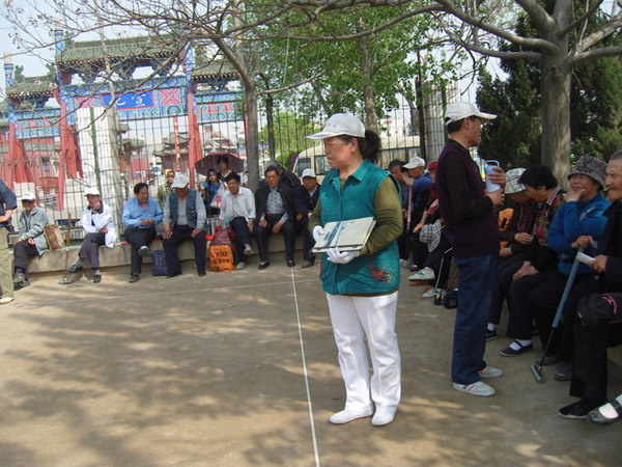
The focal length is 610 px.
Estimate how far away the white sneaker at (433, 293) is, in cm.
598.2
